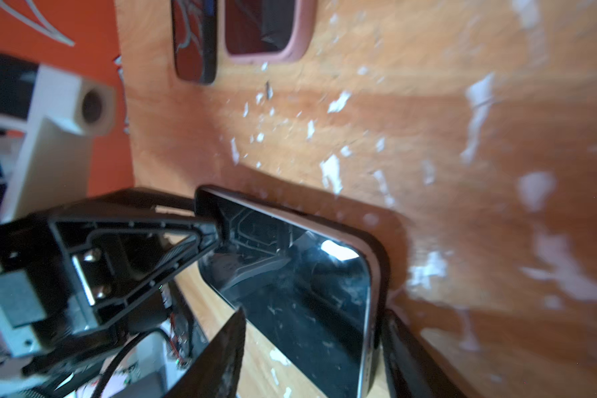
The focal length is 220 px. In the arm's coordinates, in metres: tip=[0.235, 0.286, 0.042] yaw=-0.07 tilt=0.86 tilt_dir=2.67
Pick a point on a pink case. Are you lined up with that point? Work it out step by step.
Pink case: pixel (296, 47)
Spot straight below the gripper: (329, 308)
Gap right in the picture ≈ -0.026 m
Gap up in the picture ≈ 0.111 m
Picture right, in the arm's axes = (cos(yaw), sin(yaw)) = (cos(-0.07), sin(-0.07)) = (0.998, -0.070)
Picture up, in the arm's axes = (-sin(yaw), cos(yaw)) = (0.070, 0.998)
Move = gap right × picture right + gap up × picture up = -0.026 × (0.998, -0.070) + 0.111 × (0.070, 0.998) = (-0.018, 0.113) m
Target = tip + move = (0.235, 0.286) + (-0.018, 0.113) = (0.217, 0.399) m
Distance to move = √((-0.018)² + 0.113²) = 0.114 m
Lined up (within 0.02 m)? 0.114 ≥ 0.02, so no
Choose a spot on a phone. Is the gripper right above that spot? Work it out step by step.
Phone: pixel (294, 267)
Spot straight below the gripper: (329, 308)
Gap right in the picture ≈ -0.022 m
Gap up in the picture ≈ 0.011 m
Picture right, in the arm's axes = (cos(yaw), sin(yaw)) = (cos(-0.07), sin(-0.07)) = (0.998, -0.070)
Picture up, in the arm's axes = (-sin(yaw), cos(yaw)) = (0.070, 0.998)
Move = gap right × picture right + gap up × picture up = -0.022 × (0.998, -0.070) + 0.011 × (0.070, 0.998) = (-0.021, 0.013) m
Target = tip + move = (0.235, 0.286) + (-0.021, 0.013) = (0.214, 0.299) m
Distance to move = √((-0.021)² + 0.013²) = 0.025 m
Lined up (within 0.02 m)? 0.025 ≥ 0.02, so no
